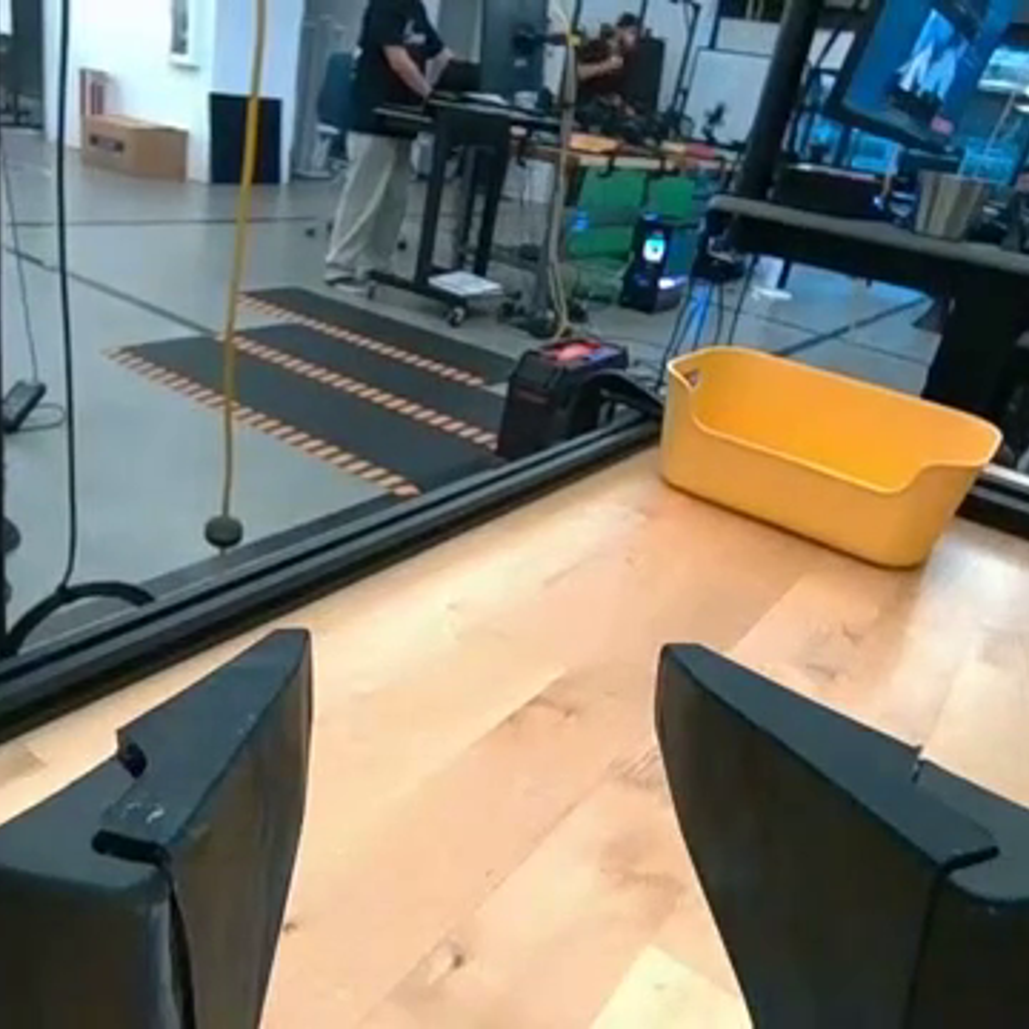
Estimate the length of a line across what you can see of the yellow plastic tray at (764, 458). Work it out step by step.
True span ≈ 18.3 cm
Edge pixels: (667, 411), (960, 500)
Apparent span = √((960 − 667)² + (500 − 411)²) = 306 px
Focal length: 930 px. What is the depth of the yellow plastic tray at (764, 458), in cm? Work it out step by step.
Depth = focal length × true span / apparent span = 930 × 18.3 / 306 = 55.6 cm
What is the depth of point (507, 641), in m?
0.434
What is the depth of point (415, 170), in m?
4.499
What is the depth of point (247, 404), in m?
3.133
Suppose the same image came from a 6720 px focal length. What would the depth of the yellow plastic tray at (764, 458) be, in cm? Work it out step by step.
Depth = focal length × true span / apparent span = 6720 × 18.3 / 306 = 401.9 cm
